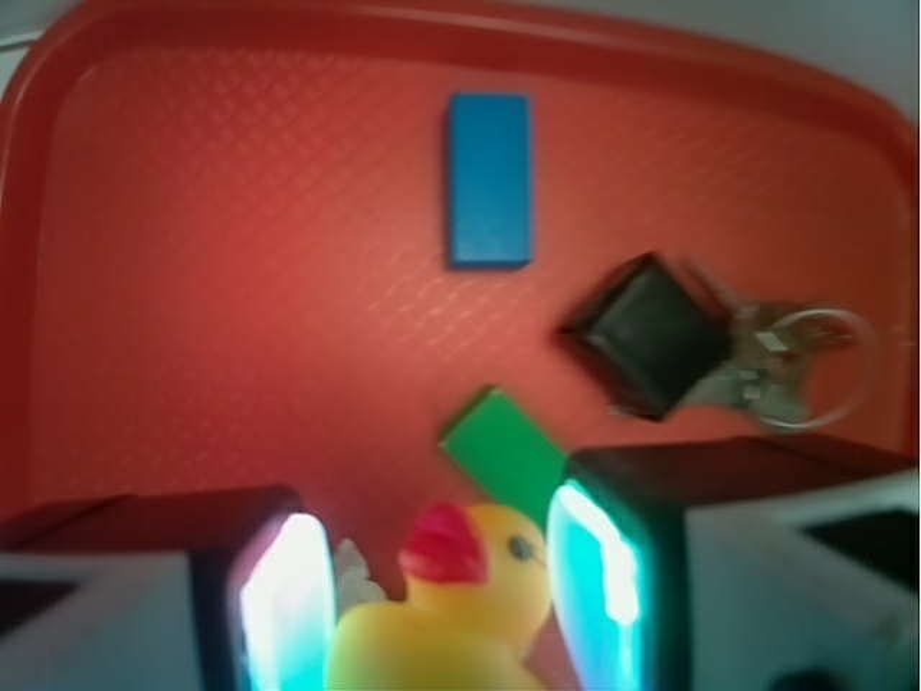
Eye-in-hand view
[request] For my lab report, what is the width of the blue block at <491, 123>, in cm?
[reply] 3.0
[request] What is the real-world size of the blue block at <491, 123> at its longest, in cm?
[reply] 6.4
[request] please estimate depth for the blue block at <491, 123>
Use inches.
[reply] 6.8
